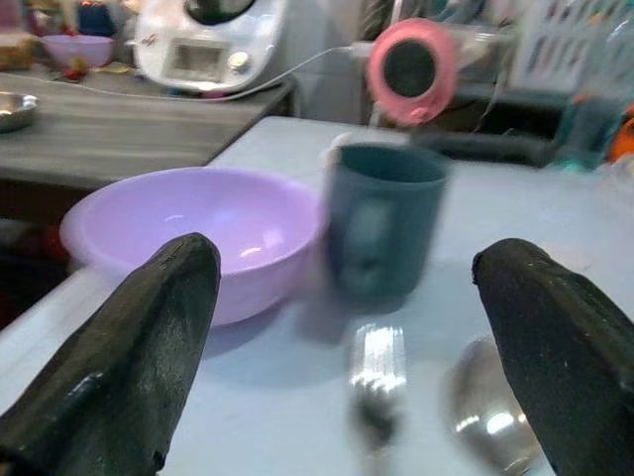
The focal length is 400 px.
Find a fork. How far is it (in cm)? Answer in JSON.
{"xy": [377, 367], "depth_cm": 22.3}
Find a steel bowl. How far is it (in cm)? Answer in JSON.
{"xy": [21, 103], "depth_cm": 65.1}
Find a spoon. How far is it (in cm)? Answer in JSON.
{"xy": [489, 421], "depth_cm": 18.5}
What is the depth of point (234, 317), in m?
0.226
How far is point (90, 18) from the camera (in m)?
0.963
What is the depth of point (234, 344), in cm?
23.1
